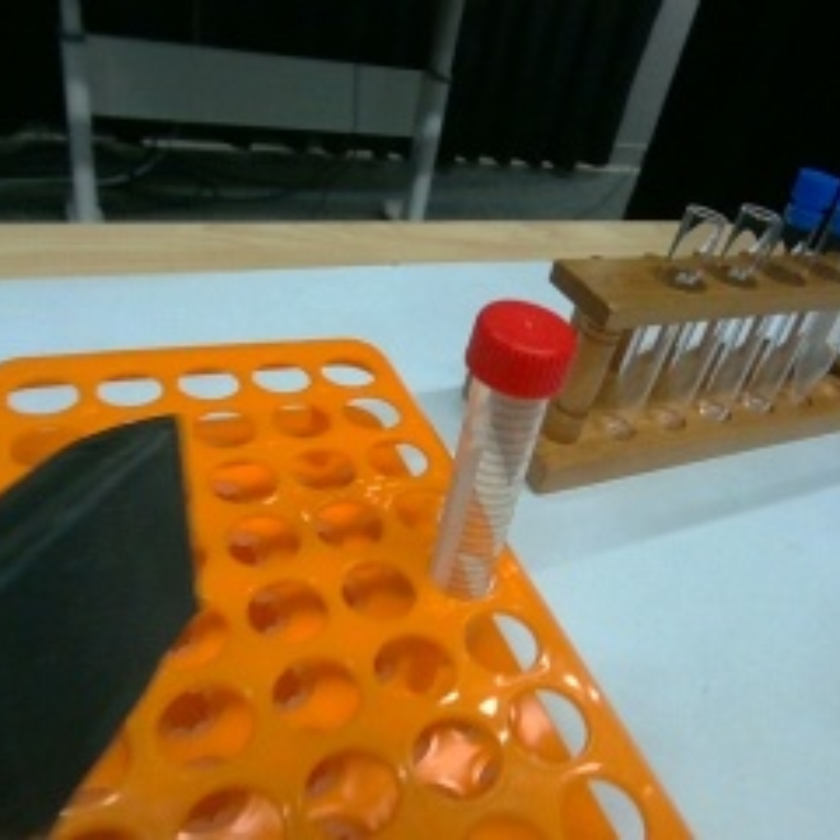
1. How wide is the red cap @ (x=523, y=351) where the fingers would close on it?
About 20mm, judging by the image.
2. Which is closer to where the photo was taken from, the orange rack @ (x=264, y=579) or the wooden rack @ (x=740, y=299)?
The orange rack is nearer.
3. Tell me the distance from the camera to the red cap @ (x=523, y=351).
Estimated at 148mm.
